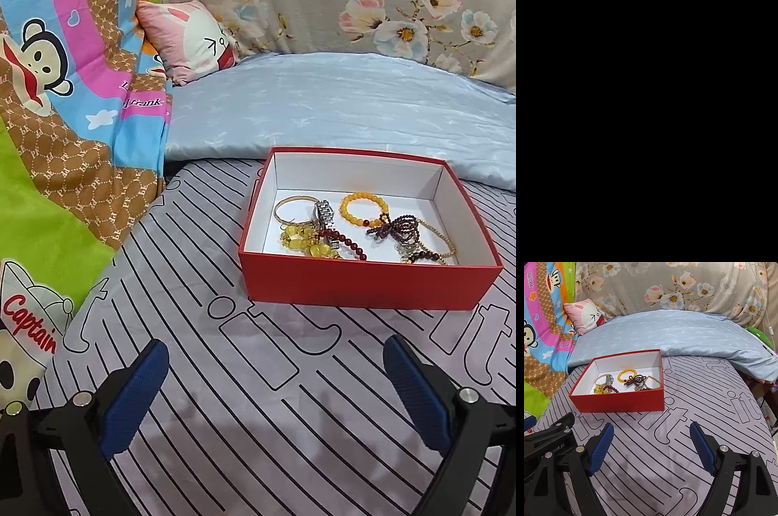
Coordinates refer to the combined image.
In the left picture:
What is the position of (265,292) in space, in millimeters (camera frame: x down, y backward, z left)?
(30, -246, -6)

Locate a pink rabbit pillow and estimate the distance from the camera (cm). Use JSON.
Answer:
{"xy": [192, 40], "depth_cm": 68.4}

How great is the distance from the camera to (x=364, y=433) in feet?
0.558

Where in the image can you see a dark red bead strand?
[394, 229]

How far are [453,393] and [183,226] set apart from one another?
32.6 centimetres

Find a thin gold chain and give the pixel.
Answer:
(440, 235)

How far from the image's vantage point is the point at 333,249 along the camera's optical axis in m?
0.290

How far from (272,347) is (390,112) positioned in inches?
20.39

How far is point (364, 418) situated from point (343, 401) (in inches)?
0.88

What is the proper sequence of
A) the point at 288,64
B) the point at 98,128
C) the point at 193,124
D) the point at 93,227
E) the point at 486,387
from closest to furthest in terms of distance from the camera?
1. the point at 486,387
2. the point at 93,227
3. the point at 98,128
4. the point at 193,124
5. the point at 288,64

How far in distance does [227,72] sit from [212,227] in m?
0.743

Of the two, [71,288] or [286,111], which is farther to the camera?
[286,111]

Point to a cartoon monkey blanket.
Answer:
(0, 154)

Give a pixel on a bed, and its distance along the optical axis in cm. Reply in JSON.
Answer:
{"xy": [274, 441], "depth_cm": 17.6}

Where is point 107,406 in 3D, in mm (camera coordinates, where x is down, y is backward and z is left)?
(42, -63, 44)

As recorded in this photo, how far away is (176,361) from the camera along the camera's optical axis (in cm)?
22.5

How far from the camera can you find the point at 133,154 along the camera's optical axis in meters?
0.421

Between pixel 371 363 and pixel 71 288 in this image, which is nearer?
pixel 371 363

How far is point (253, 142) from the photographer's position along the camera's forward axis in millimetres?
406

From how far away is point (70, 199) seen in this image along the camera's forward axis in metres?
0.340

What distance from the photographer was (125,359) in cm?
22.7

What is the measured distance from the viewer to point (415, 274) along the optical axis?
0.193 metres

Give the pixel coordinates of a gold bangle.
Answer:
(294, 211)
